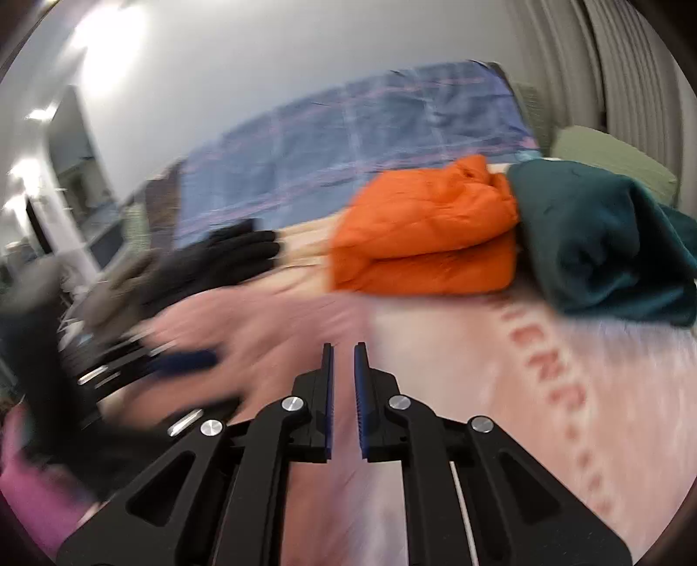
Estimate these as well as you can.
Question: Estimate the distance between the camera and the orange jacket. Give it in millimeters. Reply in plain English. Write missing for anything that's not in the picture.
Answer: It's about 252 mm away.

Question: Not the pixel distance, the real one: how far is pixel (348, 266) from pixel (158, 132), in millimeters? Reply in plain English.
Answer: My estimate is 1655 mm.

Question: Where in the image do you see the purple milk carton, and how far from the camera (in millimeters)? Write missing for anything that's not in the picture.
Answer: missing

